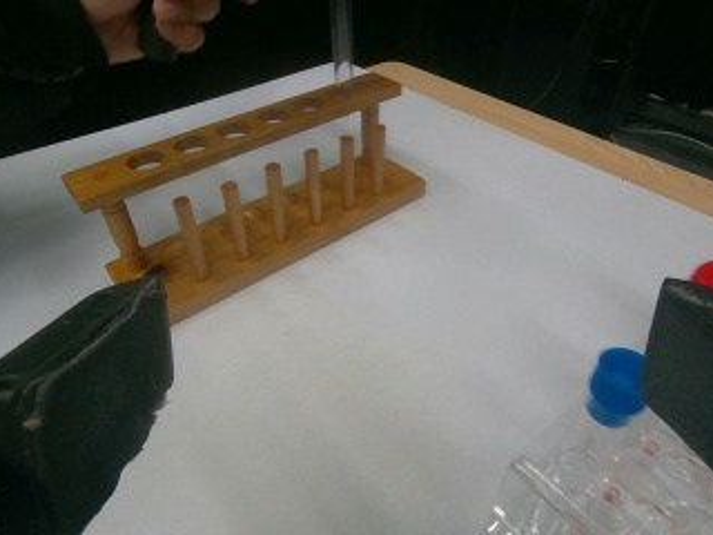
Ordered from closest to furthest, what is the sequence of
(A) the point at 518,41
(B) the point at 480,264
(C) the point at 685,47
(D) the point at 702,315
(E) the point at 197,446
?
(D) the point at 702,315, (E) the point at 197,446, (B) the point at 480,264, (A) the point at 518,41, (C) the point at 685,47

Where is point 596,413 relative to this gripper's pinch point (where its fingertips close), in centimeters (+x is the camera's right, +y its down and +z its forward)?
(6.1, 3.6, 2.7)

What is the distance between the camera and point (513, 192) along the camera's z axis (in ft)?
1.336

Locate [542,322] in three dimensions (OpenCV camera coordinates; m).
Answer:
(0.115, 0.034, 0.300)

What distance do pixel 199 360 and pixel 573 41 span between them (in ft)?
4.735

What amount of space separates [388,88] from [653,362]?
32.0cm

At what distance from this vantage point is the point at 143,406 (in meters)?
0.077

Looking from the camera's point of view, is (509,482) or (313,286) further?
(313,286)

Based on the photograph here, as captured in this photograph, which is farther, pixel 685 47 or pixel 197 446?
pixel 685 47

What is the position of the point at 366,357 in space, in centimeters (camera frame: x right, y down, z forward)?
(0.6, 5.2, 28.1)

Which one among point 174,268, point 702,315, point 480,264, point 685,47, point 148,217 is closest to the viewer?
point 702,315

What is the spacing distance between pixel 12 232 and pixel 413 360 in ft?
1.077

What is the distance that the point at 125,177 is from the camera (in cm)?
27.2

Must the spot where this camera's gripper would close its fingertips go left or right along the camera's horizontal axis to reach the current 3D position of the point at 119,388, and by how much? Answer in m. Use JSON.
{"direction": "left", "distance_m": 0.043}

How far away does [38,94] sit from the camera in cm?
31.4

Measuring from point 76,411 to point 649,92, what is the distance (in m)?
2.262

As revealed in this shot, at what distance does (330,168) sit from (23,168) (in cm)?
29.4

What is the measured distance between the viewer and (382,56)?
1.586 m

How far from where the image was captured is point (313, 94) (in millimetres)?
354

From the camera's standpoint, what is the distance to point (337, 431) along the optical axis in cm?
24.7

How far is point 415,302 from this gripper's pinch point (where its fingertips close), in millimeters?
205

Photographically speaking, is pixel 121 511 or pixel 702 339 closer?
pixel 702 339

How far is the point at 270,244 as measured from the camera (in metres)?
0.337

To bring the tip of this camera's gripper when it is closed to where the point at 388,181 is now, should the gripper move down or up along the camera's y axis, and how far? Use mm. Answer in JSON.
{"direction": "up", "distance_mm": 76}

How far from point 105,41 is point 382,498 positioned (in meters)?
0.319

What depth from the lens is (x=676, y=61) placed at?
1836 millimetres

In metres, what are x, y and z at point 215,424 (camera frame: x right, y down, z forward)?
(-0.073, 0.081, 0.250)
